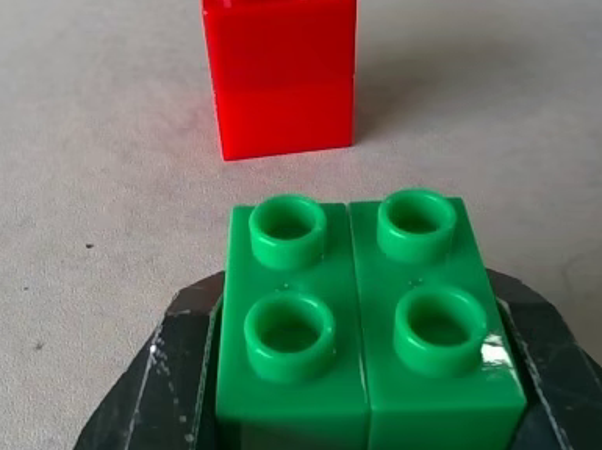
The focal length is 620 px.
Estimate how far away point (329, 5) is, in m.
0.143
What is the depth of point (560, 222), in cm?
14.5
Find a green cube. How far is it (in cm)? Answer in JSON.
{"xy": [368, 355], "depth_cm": 6.9}
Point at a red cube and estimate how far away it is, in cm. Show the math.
Pixel: (282, 39)
Endpoints: (207, 49), (356, 32)
Size in the image = sqrt((356 - 207)^2 + (49 - 32)^2) = 150 px
Real size ≈ 3.6 cm
Depth = focal length * real size / size in the image = 620 * 3.6 / 150 = 14.9 cm
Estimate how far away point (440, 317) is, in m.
0.071
